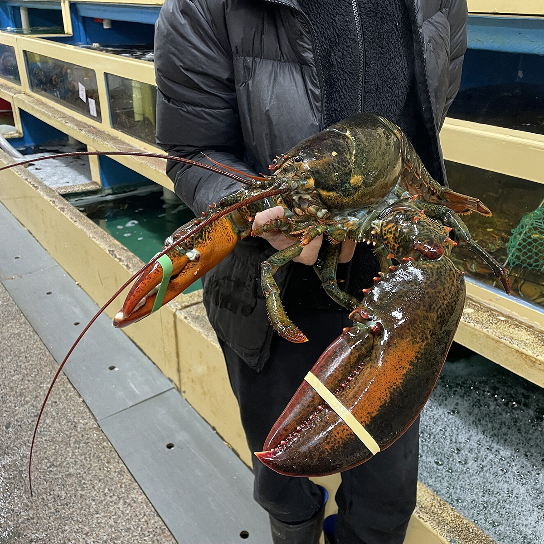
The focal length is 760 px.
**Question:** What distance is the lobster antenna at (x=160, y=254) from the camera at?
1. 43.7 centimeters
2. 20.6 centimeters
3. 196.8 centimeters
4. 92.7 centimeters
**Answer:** 4

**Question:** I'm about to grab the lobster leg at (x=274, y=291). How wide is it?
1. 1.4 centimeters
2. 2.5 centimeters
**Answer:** 2

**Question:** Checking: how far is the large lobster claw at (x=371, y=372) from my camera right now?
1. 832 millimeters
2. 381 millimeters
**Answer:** 1

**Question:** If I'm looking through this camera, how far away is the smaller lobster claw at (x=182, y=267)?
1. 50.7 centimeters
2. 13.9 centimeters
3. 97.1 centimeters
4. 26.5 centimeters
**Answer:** 3

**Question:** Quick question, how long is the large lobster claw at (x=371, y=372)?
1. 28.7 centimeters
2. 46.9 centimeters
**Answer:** 1

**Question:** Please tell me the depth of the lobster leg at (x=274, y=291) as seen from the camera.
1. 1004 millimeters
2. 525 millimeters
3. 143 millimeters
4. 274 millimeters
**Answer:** 1

